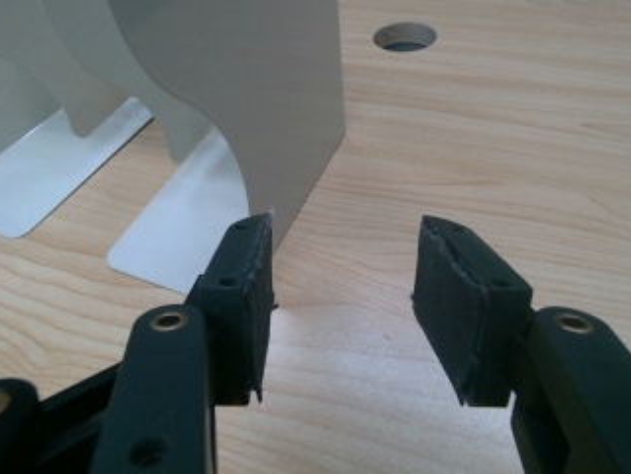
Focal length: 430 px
Operator: Tell me how far it is between pixel (237, 210) and pixel (308, 99).
A) 0.04 meters
B) 0.07 meters
C) 0.02 meters
Robot: B
Operator: Tell me how far it is between pixel (239, 338) and pixel (172, 22).
A) 0.13 meters
B) 0.05 meters
C) 0.09 meters
D) 0.06 meters
Robot: C
Operator: Tell me how far it is between pixel (393, 259) and pixel (127, 121).
A) 0.22 meters
B) 0.47 meters
Robot: A
Operator: Please identify which of pixel (239, 338) and pixel (127, 121) is nearest the camera.
A) pixel (239, 338)
B) pixel (127, 121)
Robot: A
Operator: Please tell me the depth of pixel (172, 22) as seen from the camera.
A) 0.46 meters
B) 0.12 meters
C) 0.06 meters
D) 0.23 meters
Robot: B
